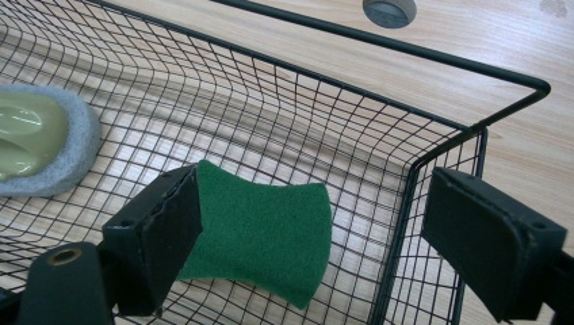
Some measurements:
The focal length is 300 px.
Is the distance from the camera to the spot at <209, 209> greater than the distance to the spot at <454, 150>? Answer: no
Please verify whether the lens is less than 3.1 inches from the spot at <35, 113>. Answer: no
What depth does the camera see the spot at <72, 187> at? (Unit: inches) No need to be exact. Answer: 8
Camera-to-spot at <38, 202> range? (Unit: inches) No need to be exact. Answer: 8
